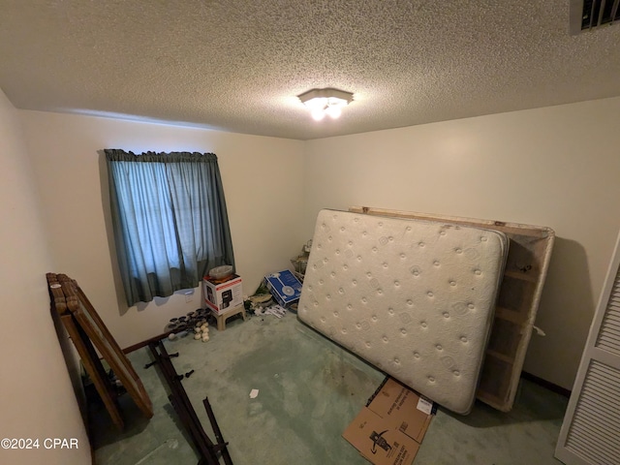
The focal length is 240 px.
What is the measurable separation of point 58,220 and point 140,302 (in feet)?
3.27

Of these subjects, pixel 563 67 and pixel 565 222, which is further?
pixel 565 222

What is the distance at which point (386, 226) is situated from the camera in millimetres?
2156

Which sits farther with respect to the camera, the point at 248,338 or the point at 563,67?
the point at 248,338

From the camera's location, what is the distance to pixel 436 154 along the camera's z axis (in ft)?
7.41

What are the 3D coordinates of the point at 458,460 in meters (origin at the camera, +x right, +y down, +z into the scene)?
(0.94, 1.44, 1.48)

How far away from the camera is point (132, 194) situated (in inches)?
84.0

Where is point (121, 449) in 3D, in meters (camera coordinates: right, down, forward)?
(-1.24, 1.42, 1.55)

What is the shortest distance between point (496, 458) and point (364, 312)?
119cm

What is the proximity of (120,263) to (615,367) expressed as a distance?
348cm

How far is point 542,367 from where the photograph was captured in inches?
77.7

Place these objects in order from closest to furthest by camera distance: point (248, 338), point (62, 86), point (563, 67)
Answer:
1. point (563, 67)
2. point (62, 86)
3. point (248, 338)

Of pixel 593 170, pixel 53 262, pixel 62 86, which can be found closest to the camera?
pixel 62 86

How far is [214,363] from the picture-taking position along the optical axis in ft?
7.32

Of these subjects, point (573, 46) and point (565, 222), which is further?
point (565, 222)

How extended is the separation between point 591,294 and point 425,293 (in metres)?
1.14

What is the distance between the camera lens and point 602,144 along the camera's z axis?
1.56 metres

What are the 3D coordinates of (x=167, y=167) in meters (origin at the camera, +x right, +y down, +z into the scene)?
(-1.40, -0.64, 2.30)

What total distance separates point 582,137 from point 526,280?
3.45ft

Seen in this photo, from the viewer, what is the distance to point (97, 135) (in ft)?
6.46

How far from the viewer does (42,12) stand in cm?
64

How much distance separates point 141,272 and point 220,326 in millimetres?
1012

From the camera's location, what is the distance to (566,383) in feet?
6.18
